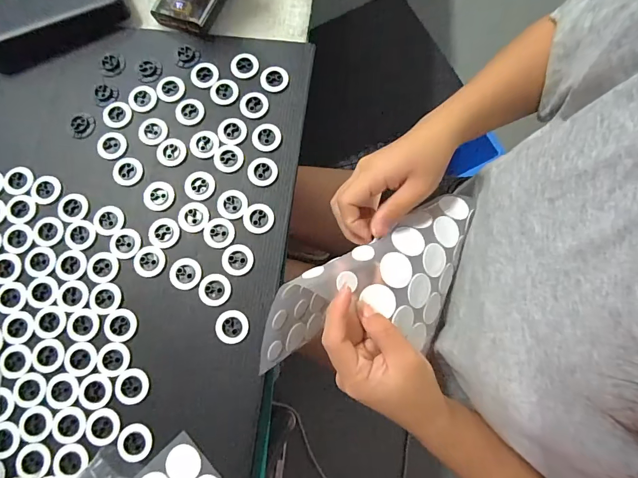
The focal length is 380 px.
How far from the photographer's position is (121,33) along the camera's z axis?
0.403 m

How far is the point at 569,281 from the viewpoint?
245 millimetres

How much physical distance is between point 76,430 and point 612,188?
0.436 m

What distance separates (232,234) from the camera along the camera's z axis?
0.350m

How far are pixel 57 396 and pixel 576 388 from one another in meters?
0.393

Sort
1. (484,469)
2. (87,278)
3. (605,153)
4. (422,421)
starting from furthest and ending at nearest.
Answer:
1. (87,278)
2. (484,469)
3. (422,421)
4. (605,153)

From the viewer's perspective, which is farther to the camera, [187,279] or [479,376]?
[187,279]

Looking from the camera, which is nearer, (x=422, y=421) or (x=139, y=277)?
(x=422, y=421)

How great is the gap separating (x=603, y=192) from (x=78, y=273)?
1.372ft

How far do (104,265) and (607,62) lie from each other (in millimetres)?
432

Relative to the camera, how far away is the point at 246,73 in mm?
389

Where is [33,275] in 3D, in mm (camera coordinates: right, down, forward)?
(-261, 33, 343)

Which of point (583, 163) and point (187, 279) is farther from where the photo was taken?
point (187, 279)

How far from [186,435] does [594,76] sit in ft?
1.387

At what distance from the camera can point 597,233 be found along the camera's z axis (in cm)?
23.4

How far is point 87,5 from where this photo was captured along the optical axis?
15.24 inches

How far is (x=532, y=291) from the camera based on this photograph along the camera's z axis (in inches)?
10.25

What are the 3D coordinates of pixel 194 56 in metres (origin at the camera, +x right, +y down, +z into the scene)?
(-0.131, -0.193, 0.395)

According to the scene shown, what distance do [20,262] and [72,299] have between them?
6.4 cm

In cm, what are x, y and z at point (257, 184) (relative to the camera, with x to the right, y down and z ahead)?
(-5.9, -5.2, 36.0)

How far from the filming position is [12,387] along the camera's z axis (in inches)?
12.64

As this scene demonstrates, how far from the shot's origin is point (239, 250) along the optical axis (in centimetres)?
34.6

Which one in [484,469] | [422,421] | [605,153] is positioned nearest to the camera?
[605,153]
